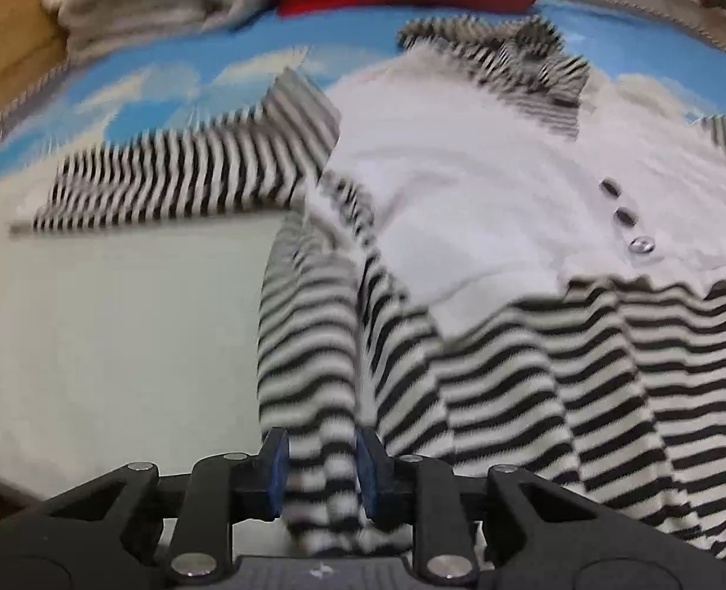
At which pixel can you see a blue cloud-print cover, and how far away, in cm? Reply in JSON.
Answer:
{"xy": [133, 89], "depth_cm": 61.5}

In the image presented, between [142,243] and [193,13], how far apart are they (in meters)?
0.731

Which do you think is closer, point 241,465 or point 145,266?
point 241,465

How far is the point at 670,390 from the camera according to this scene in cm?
22.1

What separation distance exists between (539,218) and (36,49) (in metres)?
1.200

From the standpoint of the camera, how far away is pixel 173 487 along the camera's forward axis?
3.29 inches

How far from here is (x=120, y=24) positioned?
2.534 ft

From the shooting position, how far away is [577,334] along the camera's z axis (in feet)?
0.821

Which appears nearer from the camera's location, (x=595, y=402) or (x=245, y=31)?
(x=595, y=402)

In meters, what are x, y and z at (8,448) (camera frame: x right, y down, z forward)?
(-0.254, 0.105, 0.221)

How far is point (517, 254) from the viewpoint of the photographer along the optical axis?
29.4 centimetres

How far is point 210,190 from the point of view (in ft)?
1.208

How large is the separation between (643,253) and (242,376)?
0.309 meters

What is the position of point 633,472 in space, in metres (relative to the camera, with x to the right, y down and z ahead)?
(0.148, 0.090, 0.186)

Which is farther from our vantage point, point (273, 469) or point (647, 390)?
point (647, 390)

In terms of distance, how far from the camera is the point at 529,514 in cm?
7.2

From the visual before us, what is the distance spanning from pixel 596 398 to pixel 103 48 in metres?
1.186

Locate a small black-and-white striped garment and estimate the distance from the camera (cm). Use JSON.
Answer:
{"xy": [630, 387], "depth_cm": 21.4}

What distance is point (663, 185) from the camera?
0.362m
